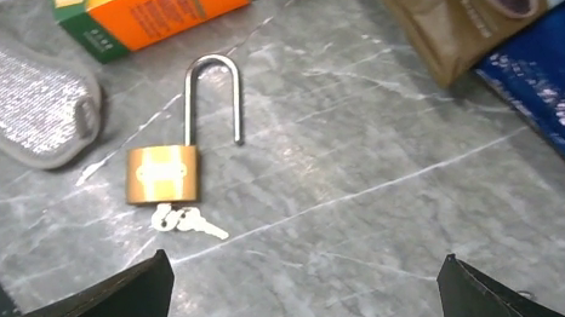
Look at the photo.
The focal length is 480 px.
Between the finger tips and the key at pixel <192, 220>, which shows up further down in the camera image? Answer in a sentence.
The finger tips are further down in the camera image.
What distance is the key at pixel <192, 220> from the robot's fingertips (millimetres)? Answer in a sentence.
It measures 254 mm.
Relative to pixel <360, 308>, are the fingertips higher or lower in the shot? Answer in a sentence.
The fingertips are higher in the shot.
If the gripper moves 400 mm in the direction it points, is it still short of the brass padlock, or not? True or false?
False
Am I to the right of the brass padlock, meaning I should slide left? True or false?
True
